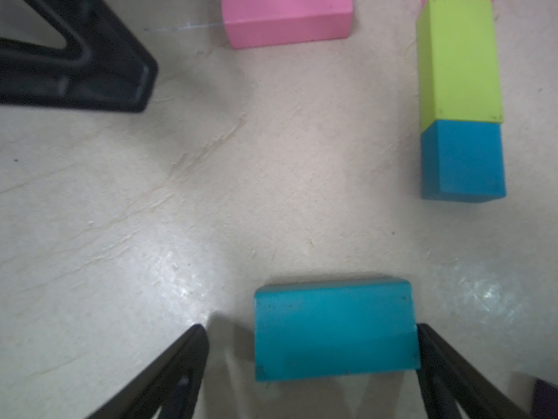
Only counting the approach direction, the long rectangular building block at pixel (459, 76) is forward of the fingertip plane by 6cm.
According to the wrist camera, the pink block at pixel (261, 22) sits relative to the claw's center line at 11cm up.
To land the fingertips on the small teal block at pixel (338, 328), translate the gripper 1cm to the right, 1cm up and 0cm back.
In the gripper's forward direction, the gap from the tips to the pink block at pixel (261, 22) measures 7cm.
